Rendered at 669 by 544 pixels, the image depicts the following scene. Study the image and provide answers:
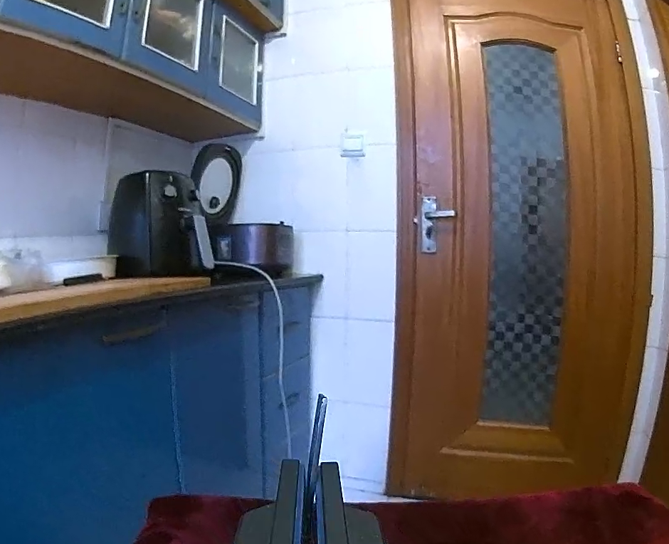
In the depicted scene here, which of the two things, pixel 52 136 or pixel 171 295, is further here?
pixel 52 136

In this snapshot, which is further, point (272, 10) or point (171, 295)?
point (272, 10)

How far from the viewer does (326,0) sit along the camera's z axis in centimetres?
147.9

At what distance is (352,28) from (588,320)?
1.290 metres

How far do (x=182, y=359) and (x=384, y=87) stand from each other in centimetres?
112.6

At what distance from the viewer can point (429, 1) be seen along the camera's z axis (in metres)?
1.352

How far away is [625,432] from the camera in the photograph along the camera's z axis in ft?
3.897

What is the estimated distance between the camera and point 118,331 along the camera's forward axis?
644mm

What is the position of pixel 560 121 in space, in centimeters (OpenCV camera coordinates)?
(73.4, -52.7, 125.9)

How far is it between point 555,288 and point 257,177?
1085mm

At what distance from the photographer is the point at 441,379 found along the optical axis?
4.515 ft

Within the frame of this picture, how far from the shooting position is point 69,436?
20.64 inches

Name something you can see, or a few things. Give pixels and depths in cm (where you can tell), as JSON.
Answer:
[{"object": "thin blue-edged utensil", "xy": [318, 434]}, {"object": "red blanket", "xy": [537, 534], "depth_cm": 34.3}]

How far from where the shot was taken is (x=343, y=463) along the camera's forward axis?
1.508m

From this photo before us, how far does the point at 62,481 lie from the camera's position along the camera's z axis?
1.634 ft

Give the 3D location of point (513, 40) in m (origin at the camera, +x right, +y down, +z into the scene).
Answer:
(0.609, -0.824, 1.282)

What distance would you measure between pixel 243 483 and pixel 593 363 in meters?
1.144

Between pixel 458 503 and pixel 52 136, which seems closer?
pixel 458 503
